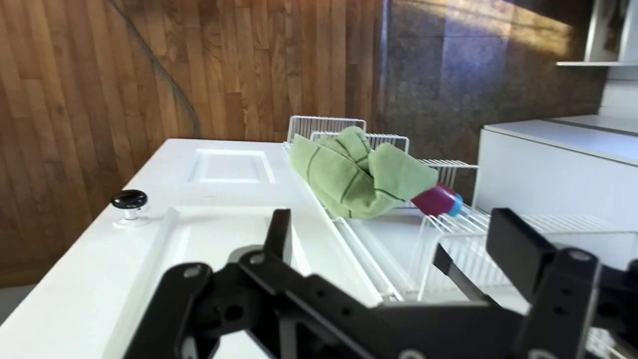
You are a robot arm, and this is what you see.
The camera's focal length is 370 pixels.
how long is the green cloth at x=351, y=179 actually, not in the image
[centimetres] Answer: 23.2
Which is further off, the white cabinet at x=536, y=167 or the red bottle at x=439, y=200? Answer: white cabinet
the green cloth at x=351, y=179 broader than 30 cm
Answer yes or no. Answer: No.
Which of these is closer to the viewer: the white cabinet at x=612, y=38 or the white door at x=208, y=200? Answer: white door
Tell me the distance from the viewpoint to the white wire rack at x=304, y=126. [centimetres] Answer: 134.6
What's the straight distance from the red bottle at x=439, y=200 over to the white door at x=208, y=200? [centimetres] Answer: 46.3
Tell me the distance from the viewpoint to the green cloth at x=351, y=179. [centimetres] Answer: 62.2
